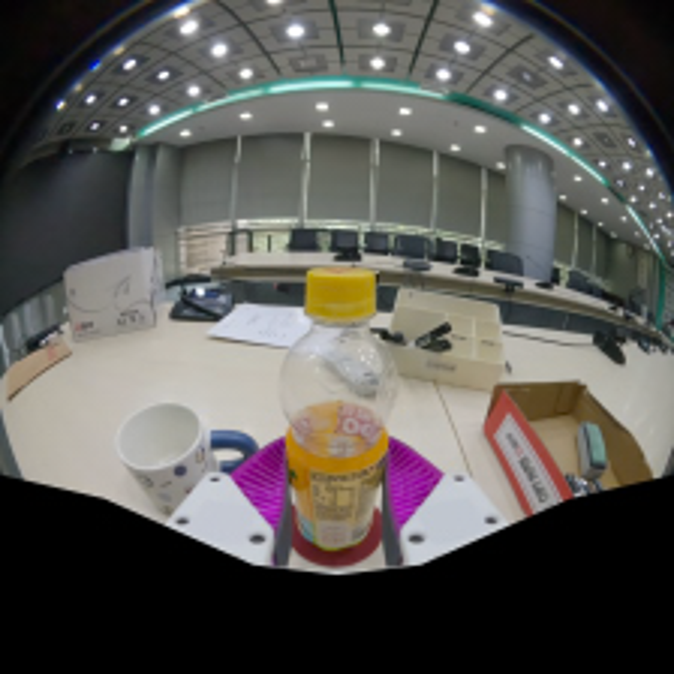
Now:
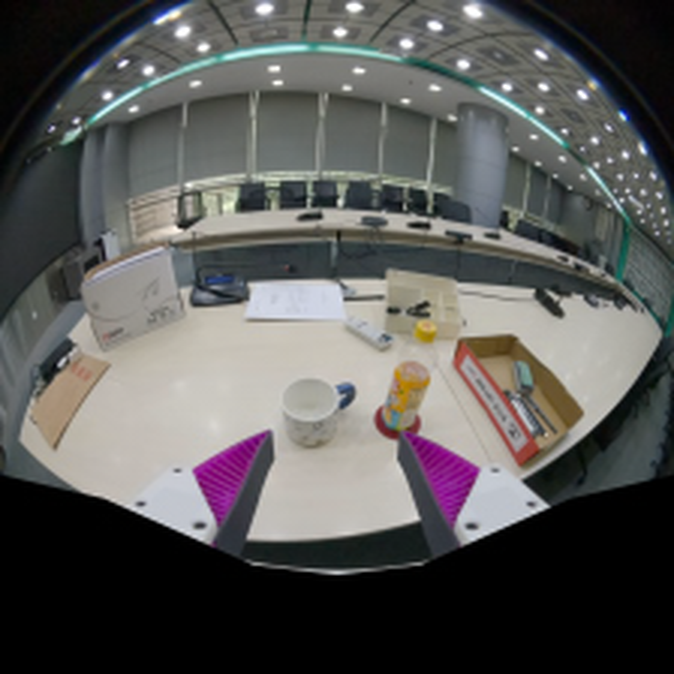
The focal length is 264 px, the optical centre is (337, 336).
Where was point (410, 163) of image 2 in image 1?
[463, 217]
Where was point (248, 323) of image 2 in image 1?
[209, 341]
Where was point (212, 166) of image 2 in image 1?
[264, 207]
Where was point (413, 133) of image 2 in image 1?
[465, 184]
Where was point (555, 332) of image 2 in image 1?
[620, 382]
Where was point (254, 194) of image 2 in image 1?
[303, 238]
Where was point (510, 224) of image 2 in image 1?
[561, 281]
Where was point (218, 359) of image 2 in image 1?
[150, 371]
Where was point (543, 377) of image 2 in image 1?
[616, 445]
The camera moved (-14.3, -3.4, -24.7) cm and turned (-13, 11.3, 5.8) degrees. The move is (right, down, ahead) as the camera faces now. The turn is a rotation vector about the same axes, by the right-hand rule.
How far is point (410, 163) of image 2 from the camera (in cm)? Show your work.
Match in image 1: (463, 217)
Lens distortion: too large to triangulate
Depth: about 486.4 cm
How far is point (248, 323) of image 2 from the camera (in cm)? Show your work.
Match in image 1: (209, 341)
Lens distortion: too large to triangulate
Depth: about 71.9 cm
